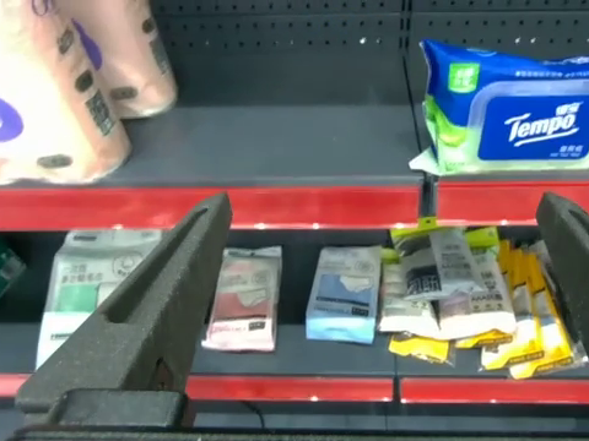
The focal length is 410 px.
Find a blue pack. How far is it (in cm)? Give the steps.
Position in the image: (525, 114)
Endpoints: (541, 61), (545, 168)
Span in the image = √((545 - 541)² + (168 - 61)²) = 107 px
Physical span ≈ 9.1 cm
Depth = focal length · physical span / span in the image = 410 · 9.1 / 107 = 34.9 cm
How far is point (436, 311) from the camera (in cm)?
72.7
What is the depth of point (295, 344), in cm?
70.6
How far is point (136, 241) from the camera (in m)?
0.741
